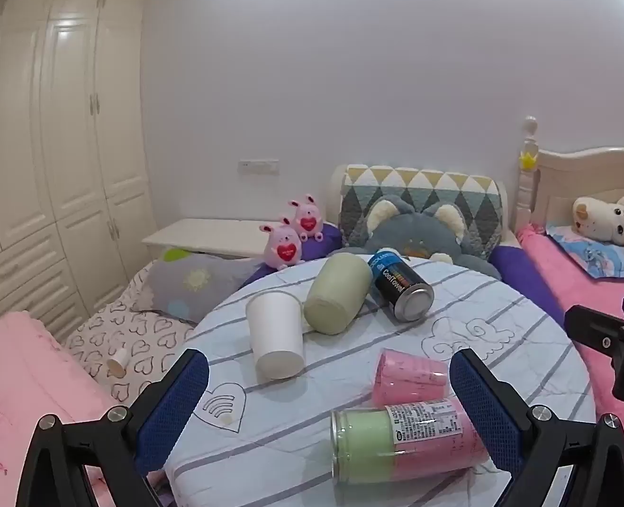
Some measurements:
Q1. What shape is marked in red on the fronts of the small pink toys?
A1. A heart

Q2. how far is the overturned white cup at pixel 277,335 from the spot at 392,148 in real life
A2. 1125 millimetres

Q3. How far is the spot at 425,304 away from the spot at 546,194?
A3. 1108 millimetres

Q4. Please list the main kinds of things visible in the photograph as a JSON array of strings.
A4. ["table", "cups", "cans", "plush toys", "cushions", "bed", "wardrobe", "gripper fingers"]

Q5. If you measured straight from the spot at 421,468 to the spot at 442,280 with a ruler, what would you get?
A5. 369 millimetres

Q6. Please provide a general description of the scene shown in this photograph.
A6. The photograph shows a bedroom in which a round table with a light striped cover holds several cups and cans. Behind the table are plush toys, cushions and bedding, with a pale wardrobe on the left and part of a pink bed on the right. Dark gripper fingers are visible at the lower edges of the image.

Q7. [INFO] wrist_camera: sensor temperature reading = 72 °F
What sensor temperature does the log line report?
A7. 72 °F

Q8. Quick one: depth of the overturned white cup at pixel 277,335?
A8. 301 millimetres

